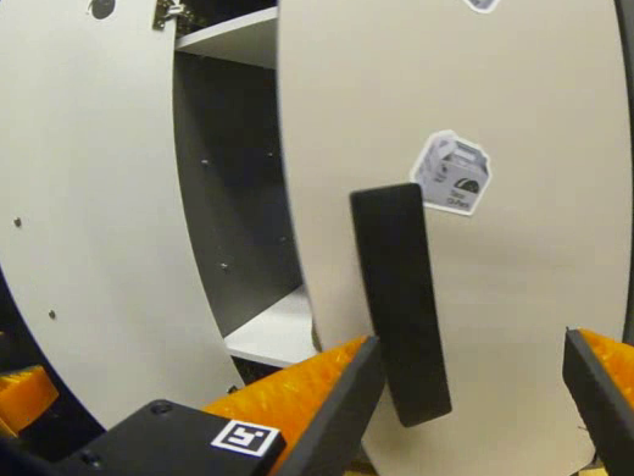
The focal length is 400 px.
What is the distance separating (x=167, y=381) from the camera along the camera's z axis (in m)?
0.43

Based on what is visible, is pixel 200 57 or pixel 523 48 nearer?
pixel 523 48

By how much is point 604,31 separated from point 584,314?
10.23 inches

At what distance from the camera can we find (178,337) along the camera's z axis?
1.491ft

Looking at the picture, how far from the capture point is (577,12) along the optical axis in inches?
7.47

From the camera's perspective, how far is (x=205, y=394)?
47.8 centimetres

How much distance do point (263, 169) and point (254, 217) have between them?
9.4 cm

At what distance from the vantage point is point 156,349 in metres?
0.42

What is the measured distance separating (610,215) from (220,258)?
1.573ft

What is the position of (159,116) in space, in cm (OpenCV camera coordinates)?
(-19.8, -14.4, 42.0)

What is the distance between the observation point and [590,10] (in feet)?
0.61

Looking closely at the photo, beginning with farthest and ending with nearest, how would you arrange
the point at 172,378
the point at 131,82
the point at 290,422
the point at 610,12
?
the point at 172,378
the point at 131,82
the point at 610,12
the point at 290,422

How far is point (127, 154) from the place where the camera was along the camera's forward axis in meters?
0.39

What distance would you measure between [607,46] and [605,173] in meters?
0.12

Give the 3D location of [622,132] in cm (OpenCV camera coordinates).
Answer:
(22.2, -8.4, 21.2)

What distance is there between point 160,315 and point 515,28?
0.47 metres

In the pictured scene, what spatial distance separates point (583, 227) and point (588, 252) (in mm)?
23

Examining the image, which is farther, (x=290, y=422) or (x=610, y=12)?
(x=610, y=12)

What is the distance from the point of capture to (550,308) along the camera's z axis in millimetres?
252

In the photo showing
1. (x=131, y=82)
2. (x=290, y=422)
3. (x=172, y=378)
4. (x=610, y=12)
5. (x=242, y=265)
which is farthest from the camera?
(x=242, y=265)

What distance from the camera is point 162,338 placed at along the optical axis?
0.43 metres

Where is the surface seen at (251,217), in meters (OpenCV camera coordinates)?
(-0.104, -0.032, 0.616)

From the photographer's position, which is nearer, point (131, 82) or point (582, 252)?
point (582, 252)
